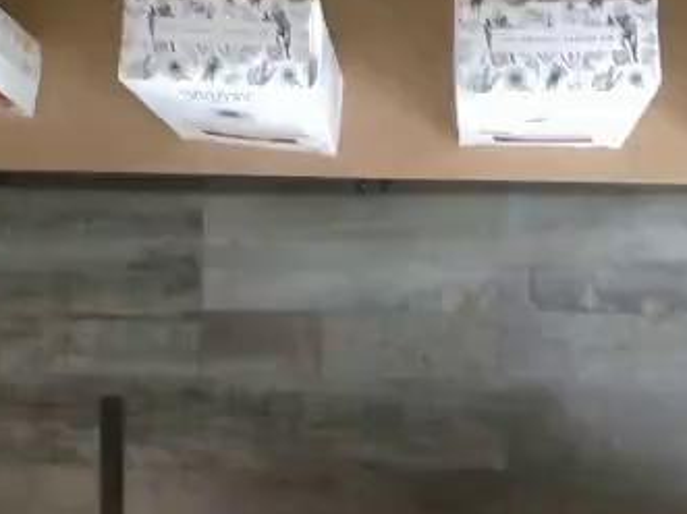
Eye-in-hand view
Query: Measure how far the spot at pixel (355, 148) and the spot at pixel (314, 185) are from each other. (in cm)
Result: About 8.2 cm
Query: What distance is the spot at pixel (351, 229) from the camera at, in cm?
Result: About 101.5 cm
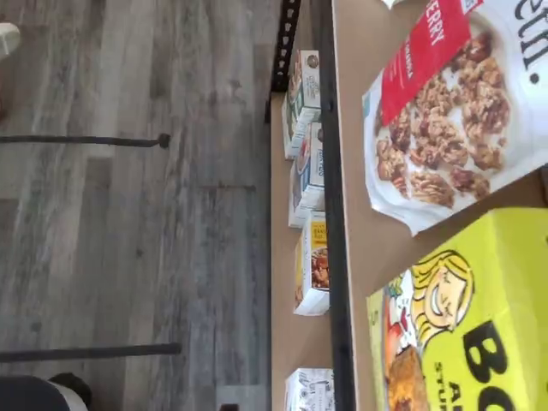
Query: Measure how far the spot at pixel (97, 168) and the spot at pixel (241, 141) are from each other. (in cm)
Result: About 32.6 cm
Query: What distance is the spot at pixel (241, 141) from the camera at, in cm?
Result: About 120.8 cm
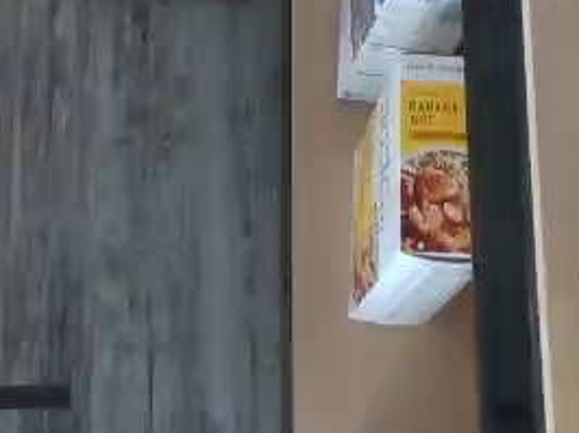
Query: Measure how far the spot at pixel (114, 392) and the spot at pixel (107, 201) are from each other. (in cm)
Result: About 16.1 cm
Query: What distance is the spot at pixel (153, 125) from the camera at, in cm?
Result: About 110.7 cm
